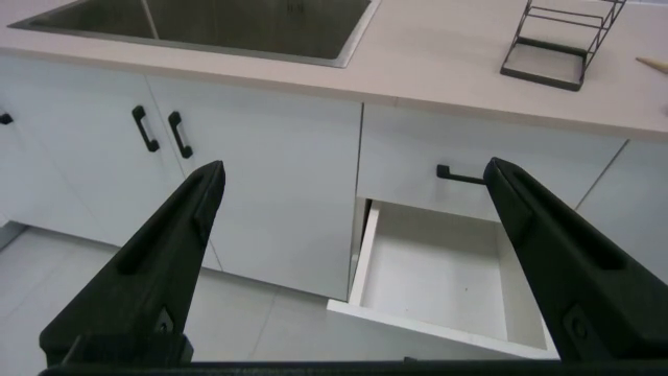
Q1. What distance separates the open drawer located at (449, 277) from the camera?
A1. Along the camera's viewing axis, the open drawer located at (449, 277) is 756 millimeters out.

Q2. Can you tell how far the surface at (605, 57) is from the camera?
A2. The depth of the surface at (605, 57) is 627 millimeters.

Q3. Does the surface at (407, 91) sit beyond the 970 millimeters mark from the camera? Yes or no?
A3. no

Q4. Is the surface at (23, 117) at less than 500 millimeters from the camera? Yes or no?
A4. no

